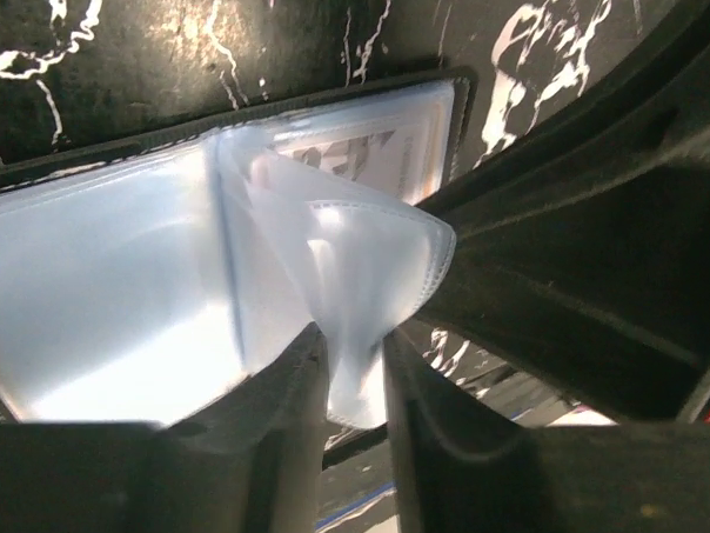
Find the real distance, not the image one, between the spot at 169,139 and the spot at 155,348. No need to be exact.

7 cm.

Find the real distance, not the image one, between the spot at 400,119 and the spot at 399,52. No need to be exact.

2 cm.

Find the real distance, not the image one, between the spot at 216,350 and the spot at 361,252. No need to be exact.

8 cm.

